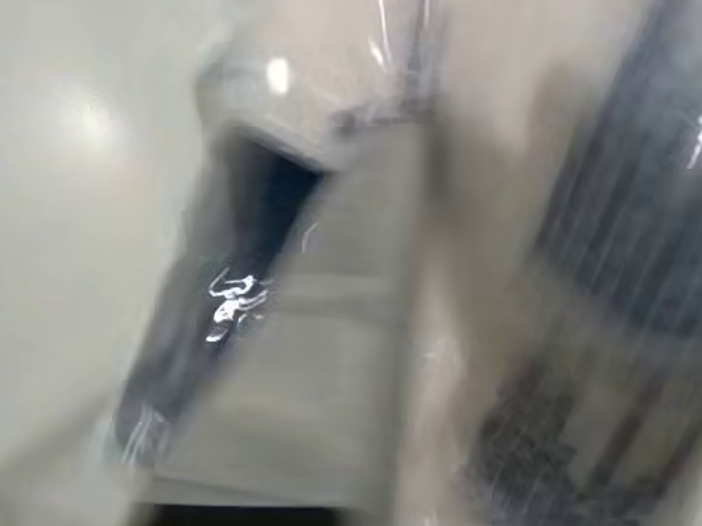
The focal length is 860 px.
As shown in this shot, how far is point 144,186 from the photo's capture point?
0.19 meters

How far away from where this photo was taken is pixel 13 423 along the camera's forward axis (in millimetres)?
233

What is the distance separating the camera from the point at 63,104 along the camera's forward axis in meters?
0.19

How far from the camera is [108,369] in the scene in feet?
0.70

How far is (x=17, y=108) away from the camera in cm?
19.2

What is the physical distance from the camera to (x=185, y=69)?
17.3 centimetres

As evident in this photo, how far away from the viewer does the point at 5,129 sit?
196 mm

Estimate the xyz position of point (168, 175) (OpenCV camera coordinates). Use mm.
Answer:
(-37, -19, 185)

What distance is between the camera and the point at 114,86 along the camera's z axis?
0.18 meters

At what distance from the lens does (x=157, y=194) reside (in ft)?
0.62
